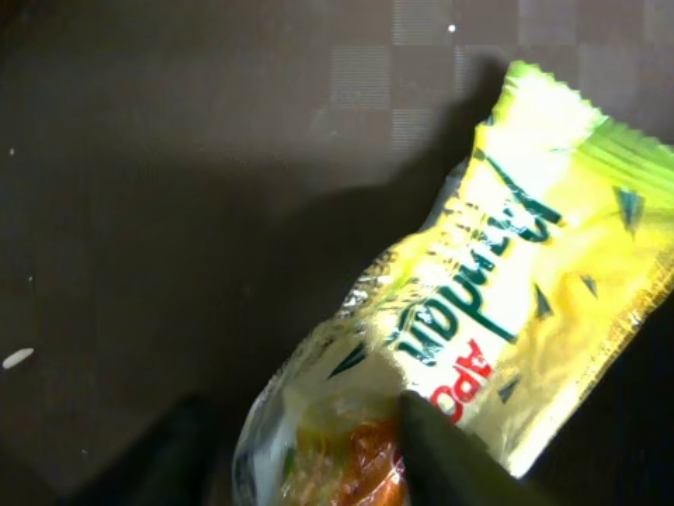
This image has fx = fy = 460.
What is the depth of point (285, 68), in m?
0.093
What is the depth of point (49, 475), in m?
0.100
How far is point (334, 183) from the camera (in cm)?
9.4
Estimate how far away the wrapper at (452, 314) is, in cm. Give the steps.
Physical size ≈ 4.1 cm
Endpoints: (377, 257), (575, 408)
Size in pixels = √((575 − 377)² + (408 − 257)²) = 249 px
Distance from the camera = focal length × physical size ÷ size in pixels = 460 × 4.1 ÷ 249 = 7.6 cm
